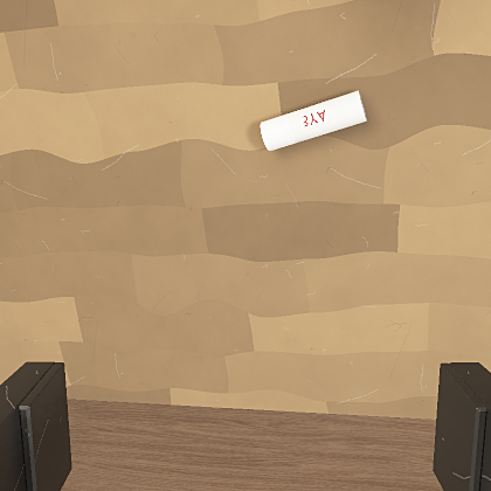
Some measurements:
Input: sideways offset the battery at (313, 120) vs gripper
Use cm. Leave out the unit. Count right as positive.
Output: 4.2
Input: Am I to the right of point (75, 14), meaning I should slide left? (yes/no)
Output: yes
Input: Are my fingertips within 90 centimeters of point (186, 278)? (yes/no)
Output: yes
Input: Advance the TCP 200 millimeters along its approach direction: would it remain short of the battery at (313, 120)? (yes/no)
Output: yes
